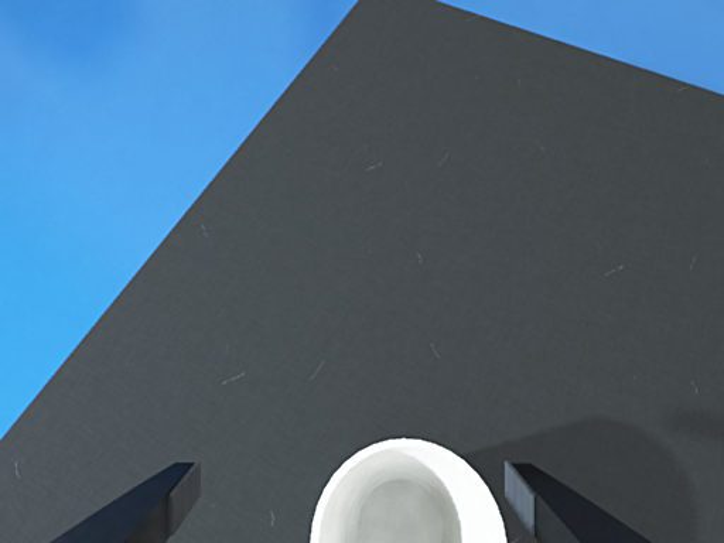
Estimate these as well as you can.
**Tell me the distance from the camera to pixel 588,420.**
Around 0.334m

**the depth at pixel 61,208?**
Around 1.196m

**Please report the distance between the lens and pixel 400,77.**
Around 0.476m

**camera distance: the cup located at 406,499 less than pixel 569,61? Reply YES or NO.**
YES

**Depth estimate for pixel 51,477, please.**
Around 0.333m

**Now determine: pixel 72,116 or pixel 293,325, which is farther from the camera?**
Pixel 72,116

**what's the real distance the cup located at 406,499 to pixel 51,477**
Around 0.246m

